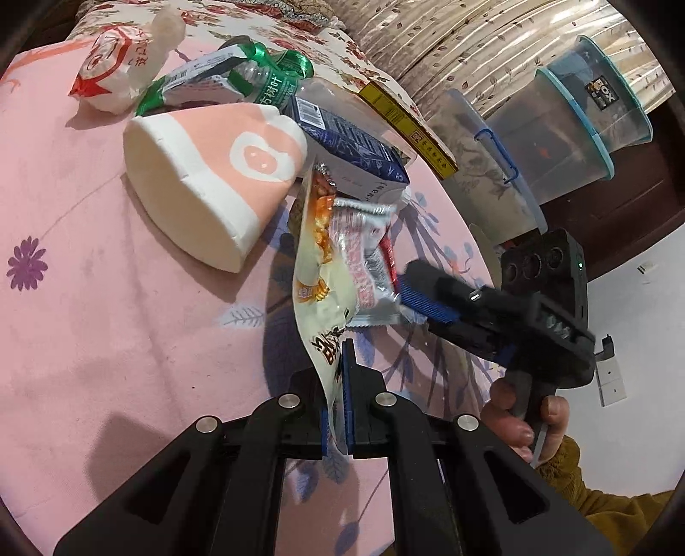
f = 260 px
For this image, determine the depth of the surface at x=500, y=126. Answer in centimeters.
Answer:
Depth: 54.1 cm.
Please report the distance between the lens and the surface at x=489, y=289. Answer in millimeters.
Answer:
I'd say 129 mm.
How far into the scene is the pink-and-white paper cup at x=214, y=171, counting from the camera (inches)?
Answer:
About 3.7 in.
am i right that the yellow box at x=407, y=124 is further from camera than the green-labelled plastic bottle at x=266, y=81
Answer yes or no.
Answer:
yes
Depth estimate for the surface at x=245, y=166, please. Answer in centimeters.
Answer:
Approximately 10.8 cm.
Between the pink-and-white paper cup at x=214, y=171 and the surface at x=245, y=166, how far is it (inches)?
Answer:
Estimated: 0.7 in.
